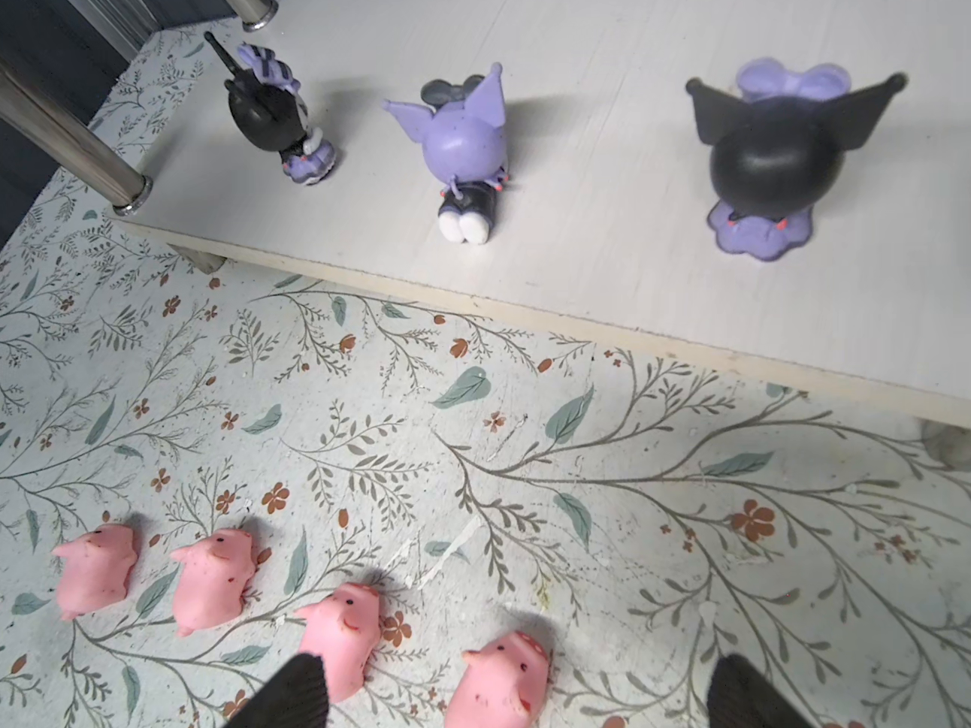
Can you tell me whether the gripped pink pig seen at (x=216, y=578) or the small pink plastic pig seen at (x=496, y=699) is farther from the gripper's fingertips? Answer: gripped pink pig
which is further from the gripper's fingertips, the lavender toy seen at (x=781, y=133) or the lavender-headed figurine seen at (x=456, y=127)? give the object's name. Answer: lavender-headed figurine
